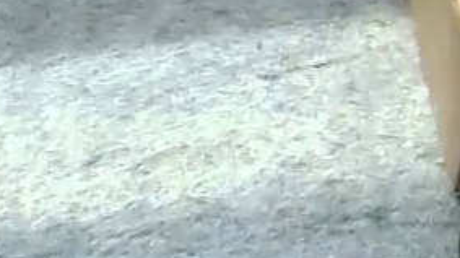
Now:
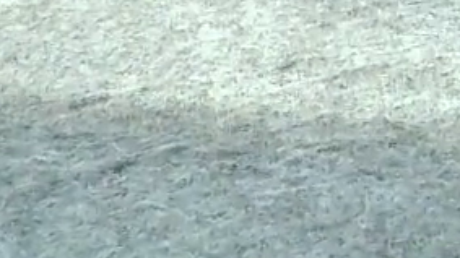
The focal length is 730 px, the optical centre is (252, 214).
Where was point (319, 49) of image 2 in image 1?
[121, 140]
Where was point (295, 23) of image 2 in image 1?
[95, 120]
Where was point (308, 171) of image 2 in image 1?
out of view
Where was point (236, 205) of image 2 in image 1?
out of view
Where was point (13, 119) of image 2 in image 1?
out of view
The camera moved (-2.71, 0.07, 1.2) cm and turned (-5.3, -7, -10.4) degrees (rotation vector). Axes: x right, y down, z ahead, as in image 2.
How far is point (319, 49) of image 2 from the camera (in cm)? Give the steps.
Same point in image 1: (121, 140)
Lens distortion: small
Without the rotation = (121, 140) rotated by (5.3, 7, 10.4) degrees = (231, 58)
Disparity in x = 231 - 319 = -88 px
Pixels from centre = 231 - 252 = -21 px
Depth = (focal length * move right - pixels from centre * move ahead) / disparity = (730 * (-2.71) - (-21) * 1.2) / (-88) = (-1978.3 - (-25.2)) / (-88) = -1953.1 / (-88) = 22.2 cm
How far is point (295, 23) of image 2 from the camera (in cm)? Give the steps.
Same point in image 1: (95, 120)
Lens distortion: small
Without the rotation = (95, 120) rotated by (5.3, 7, 10.4) degrees = (210, 34)
Disparity in x = 210 - 295 = -85 px
Pixels from centre = 210 - 252 = -42 px
Depth = (focal length * move right - pixels from centre * move ahead) / disparity = (730 * (-2.71) - (-42) * 1.2) / (-85) = (-1978.3 - (-50.4)) / (-85) = -1927.9 / (-85) = 22.7 cm
